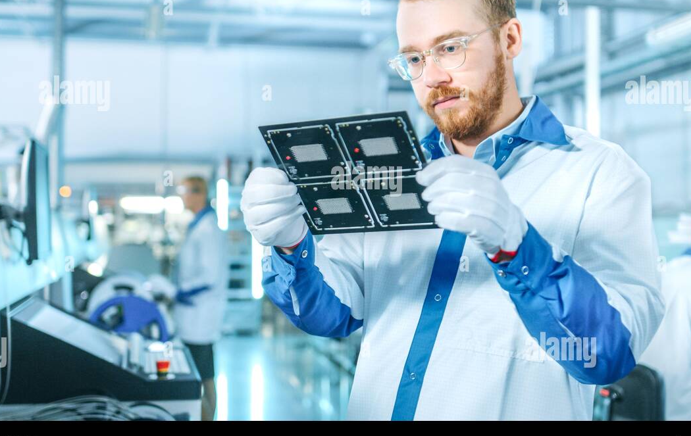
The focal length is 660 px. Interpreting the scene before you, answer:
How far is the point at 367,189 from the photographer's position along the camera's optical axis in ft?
3.64

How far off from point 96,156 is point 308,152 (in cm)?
786

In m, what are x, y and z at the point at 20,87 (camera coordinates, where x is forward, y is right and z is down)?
(8.04, -3.87, -1.56)

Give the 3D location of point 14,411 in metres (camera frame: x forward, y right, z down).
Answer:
(1.79, -0.87, 0.51)

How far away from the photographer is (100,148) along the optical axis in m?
8.38

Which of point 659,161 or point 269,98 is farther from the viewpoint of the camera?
point 269,98

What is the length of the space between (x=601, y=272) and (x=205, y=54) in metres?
8.25

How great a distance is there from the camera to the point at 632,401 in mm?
2663

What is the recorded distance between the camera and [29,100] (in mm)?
7983

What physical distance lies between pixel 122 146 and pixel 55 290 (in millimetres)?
5236

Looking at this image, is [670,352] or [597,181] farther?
[670,352]

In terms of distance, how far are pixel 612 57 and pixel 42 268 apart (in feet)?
18.5

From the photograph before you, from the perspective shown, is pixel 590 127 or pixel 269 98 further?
pixel 269 98

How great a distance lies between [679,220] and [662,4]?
2019 mm

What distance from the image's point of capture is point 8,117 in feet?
25.7

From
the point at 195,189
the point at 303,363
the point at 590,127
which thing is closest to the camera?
the point at 590,127

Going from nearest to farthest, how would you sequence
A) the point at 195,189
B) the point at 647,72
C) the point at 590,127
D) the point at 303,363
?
the point at 590,127, the point at 195,189, the point at 647,72, the point at 303,363

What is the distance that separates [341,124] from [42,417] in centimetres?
114

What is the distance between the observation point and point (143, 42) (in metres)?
8.58

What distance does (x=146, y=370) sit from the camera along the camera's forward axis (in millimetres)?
2046

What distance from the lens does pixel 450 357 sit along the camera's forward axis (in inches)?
47.4

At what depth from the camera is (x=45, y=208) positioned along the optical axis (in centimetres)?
227

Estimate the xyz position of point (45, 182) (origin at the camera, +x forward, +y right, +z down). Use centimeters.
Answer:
(234, -104, -12)
